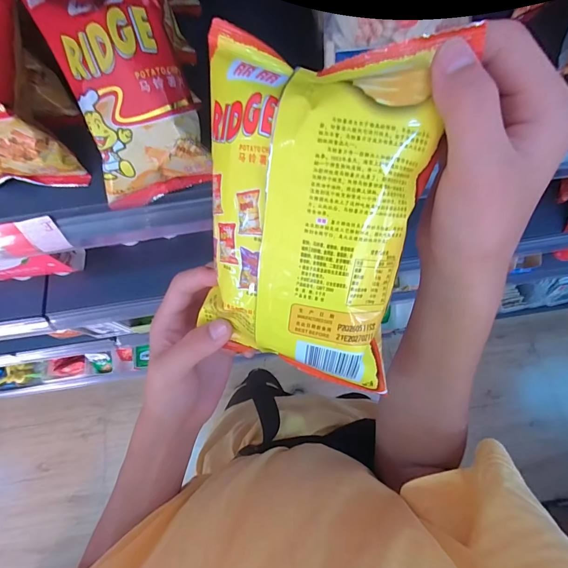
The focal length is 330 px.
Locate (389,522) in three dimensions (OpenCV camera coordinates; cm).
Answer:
(6.9, 15.5, 21.7)

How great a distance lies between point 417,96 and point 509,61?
4.1 cm

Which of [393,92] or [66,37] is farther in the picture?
[66,37]

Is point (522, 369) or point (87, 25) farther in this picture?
point (522, 369)

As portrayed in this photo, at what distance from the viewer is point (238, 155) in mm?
170

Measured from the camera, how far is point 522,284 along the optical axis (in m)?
1.22

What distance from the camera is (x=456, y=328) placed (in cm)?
20.8

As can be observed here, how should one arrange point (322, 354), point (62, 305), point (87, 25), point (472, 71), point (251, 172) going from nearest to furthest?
point (472, 71)
point (251, 172)
point (322, 354)
point (87, 25)
point (62, 305)

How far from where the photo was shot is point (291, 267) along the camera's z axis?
0.561 feet

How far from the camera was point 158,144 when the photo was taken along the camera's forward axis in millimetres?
325

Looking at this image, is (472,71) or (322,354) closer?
(472,71)

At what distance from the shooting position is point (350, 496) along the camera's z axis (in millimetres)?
248

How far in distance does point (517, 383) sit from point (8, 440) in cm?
208.5

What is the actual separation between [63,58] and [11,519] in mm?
1779

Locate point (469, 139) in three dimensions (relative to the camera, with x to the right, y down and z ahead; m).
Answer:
(0.078, -0.060, 0.139)

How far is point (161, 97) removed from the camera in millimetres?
309

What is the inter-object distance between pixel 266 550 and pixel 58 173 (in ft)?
1.33

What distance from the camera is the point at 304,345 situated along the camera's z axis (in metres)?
0.19

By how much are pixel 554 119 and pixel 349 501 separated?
0.26m

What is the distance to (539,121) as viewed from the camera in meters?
0.14

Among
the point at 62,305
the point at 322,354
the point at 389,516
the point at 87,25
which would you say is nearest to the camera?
the point at 322,354

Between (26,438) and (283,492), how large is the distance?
1631mm

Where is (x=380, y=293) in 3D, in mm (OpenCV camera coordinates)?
(51, 5, 177)
